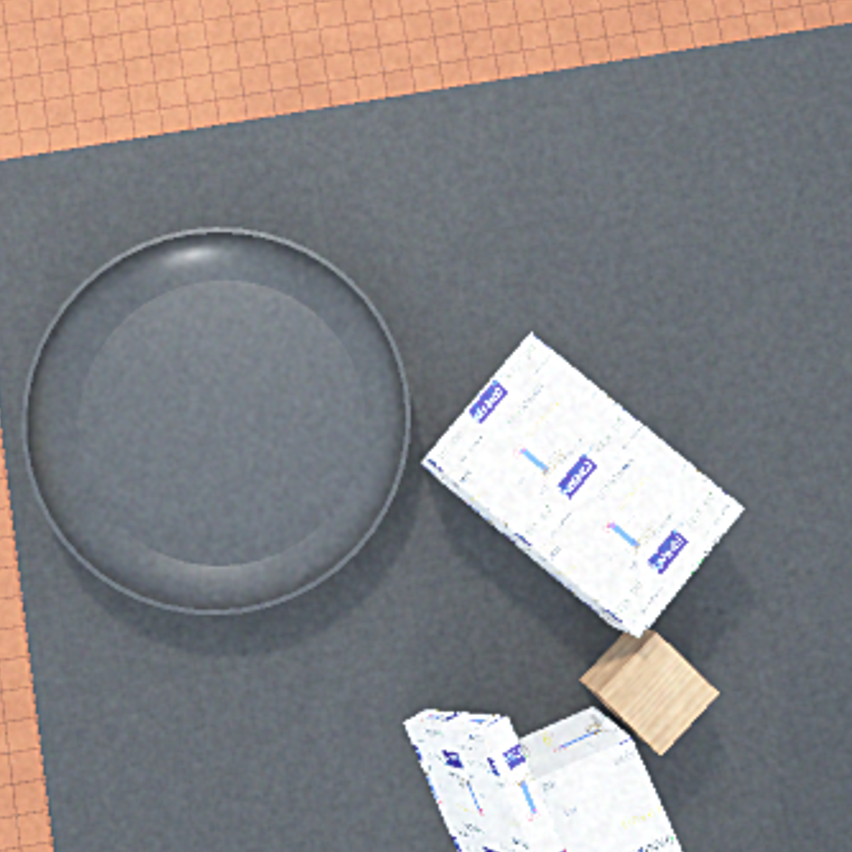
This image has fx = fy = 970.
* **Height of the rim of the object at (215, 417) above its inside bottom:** 0.8 inches
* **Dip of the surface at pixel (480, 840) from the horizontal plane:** 68°
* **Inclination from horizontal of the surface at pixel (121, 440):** 0°
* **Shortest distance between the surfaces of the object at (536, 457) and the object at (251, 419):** 0.4 inches
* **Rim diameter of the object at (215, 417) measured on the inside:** 8.2 inches
